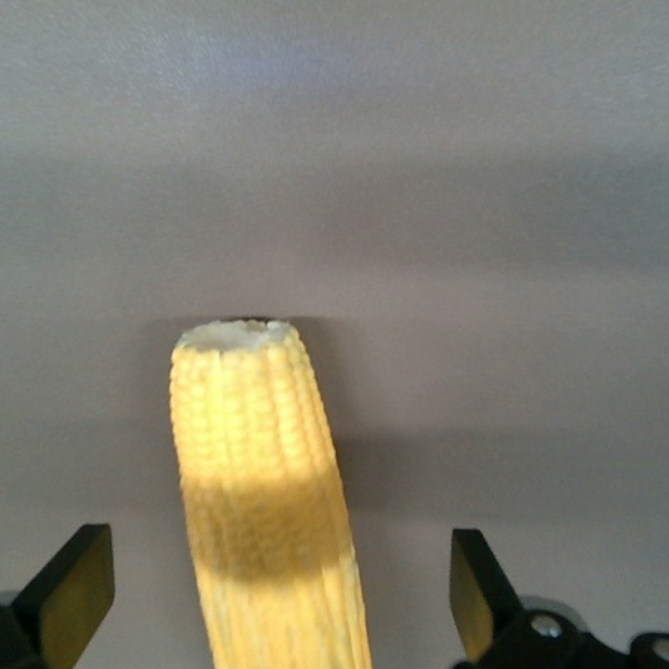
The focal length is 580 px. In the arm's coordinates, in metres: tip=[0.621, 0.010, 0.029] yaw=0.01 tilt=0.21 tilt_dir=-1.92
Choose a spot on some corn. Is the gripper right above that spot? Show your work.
Corn: at (259, 479)
Spot straight below the gripper: (287, 541)
Gap right in the image ≈ -0.006 m
Gap up in the image ≈ 0.024 m
Image right, in the arm's axes = (cos(yaw), sin(yaw)) = (cos(0.01), sin(0.01)) = (1.000, 0.010)
Image up, in the arm's axes = (-sin(yaw), cos(yaw)) = (-0.010, 1.000)
Move = gap right · image right + gap up · image up = -0.006 · (1.000, 0.010) + 0.024 · (-0.010, 1.000) = (-0.006, 0.024) m
Target = tip + move = (0.621, 0.010) + (-0.006, 0.024) = (0.615, 0.034) m
Distance to move = √((-0.006)² + 0.024²) = 0.025 m
Lined up (within 0.02 m)? 0.025 ≥ 0.02, so no
